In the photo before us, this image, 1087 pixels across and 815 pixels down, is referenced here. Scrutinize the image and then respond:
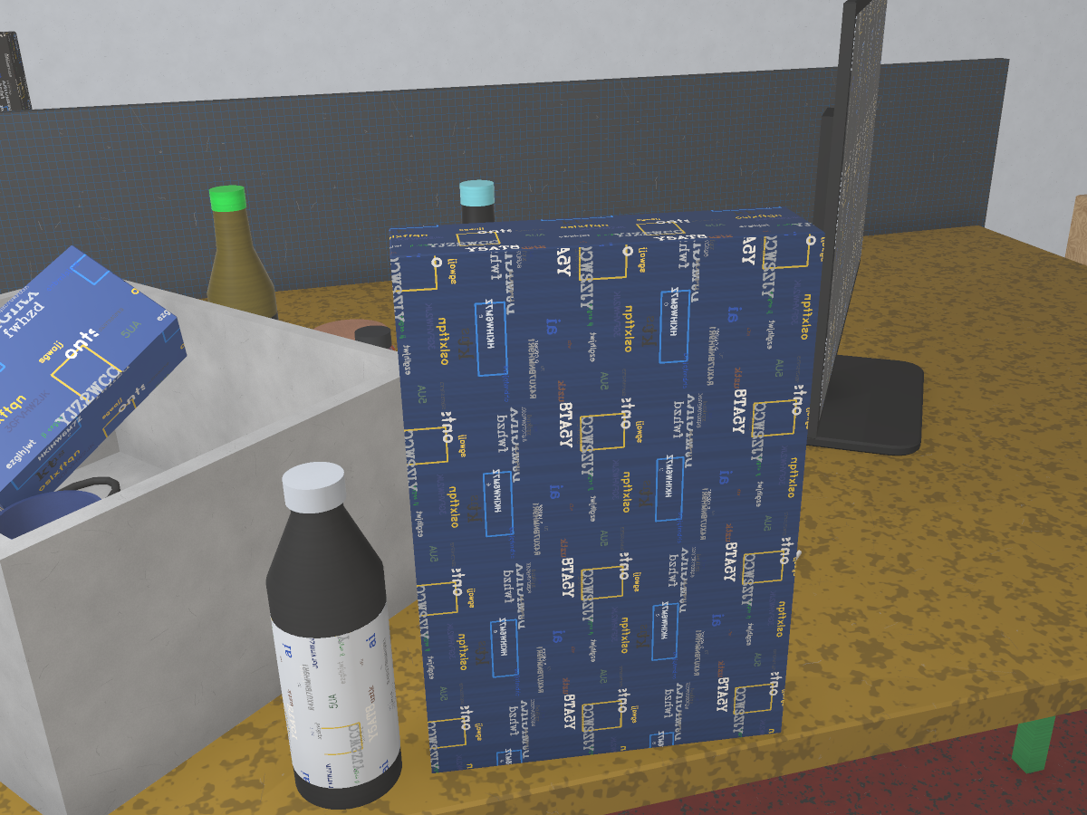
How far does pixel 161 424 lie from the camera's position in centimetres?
91.4

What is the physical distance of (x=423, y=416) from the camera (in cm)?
50.4

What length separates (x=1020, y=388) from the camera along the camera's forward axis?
1075 millimetres

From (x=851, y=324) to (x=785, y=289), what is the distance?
0.797 metres

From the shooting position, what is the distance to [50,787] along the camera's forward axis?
1.797 feet

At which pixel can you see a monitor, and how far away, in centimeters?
(859, 385), 106.4 centimeters

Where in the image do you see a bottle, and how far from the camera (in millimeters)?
(332, 646), 526 millimeters

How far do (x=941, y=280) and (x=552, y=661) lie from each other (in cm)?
104.1

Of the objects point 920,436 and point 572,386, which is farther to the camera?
point 920,436

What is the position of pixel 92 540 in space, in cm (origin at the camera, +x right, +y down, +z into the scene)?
(-22.3, 6.6, 52.3)

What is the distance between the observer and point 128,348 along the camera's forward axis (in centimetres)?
73.4

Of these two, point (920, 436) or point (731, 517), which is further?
point (920, 436)

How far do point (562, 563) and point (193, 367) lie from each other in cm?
43.9

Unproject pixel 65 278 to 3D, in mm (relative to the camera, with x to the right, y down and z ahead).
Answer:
(-338, -91, 748)

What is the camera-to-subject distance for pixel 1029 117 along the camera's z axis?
414.8 centimetres

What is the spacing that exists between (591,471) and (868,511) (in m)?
0.403

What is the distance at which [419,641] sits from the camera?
2.310 feet

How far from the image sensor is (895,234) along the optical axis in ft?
5.373

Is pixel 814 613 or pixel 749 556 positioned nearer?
pixel 749 556
